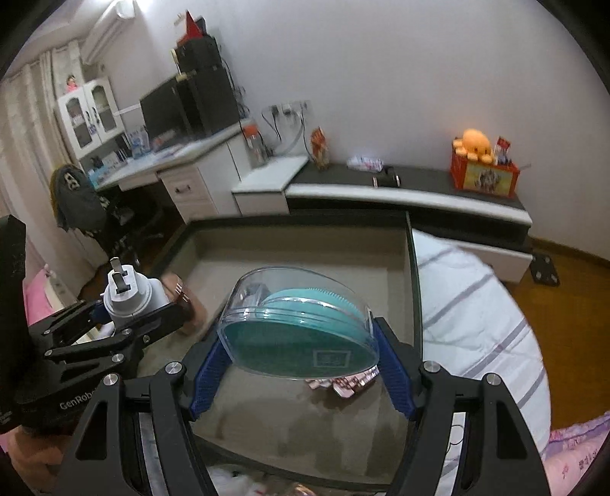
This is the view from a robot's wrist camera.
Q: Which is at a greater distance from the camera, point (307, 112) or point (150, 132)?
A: Point (150, 132)
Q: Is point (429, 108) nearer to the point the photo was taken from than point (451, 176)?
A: Yep
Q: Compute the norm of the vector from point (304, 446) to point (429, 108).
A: Approximately 127.5 centimetres
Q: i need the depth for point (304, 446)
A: Approximately 13.7 centimetres
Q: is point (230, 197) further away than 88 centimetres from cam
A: Yep
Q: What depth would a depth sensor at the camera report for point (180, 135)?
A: Approximately 130.8 centimetres
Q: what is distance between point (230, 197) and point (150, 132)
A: Approximately 96.9 centimetres
